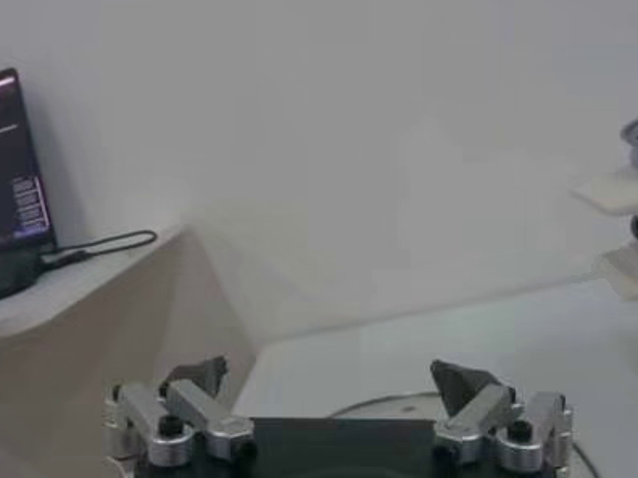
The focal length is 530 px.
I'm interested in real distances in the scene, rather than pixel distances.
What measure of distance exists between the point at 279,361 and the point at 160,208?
0.276m

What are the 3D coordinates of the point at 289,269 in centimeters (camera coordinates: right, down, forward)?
(-4.2, 4.3, 74.9)

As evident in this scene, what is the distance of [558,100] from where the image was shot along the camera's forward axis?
2.124 feet

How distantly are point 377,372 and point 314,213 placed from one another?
0.234 metres

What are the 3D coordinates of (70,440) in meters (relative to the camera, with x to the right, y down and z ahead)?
(-0.414, 0.334, 0.869)

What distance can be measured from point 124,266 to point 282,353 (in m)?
0.255

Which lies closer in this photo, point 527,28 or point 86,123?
point 527,28

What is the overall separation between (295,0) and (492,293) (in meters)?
0.456

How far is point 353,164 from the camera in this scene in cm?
70.1

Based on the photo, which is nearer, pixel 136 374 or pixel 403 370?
pixel 403 370

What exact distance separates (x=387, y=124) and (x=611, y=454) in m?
0.440

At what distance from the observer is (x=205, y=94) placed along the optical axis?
2.323 ft

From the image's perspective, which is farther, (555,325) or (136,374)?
(136,374)

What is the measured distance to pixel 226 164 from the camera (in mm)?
727

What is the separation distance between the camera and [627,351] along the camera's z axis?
1.669 ft

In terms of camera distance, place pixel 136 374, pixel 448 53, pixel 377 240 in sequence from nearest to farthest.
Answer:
pixel 448 53 < pixel 377 240 < pixel 136 374

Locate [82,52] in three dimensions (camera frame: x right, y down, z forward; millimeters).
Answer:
(-324, -256, 718)

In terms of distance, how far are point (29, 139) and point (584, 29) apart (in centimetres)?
72.6

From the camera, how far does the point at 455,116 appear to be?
668 millimetres

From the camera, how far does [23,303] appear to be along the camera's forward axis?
463mm

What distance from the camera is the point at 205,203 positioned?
0.745 meters

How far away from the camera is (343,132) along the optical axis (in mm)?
693

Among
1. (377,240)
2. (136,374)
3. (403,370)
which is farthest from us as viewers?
(136,374)
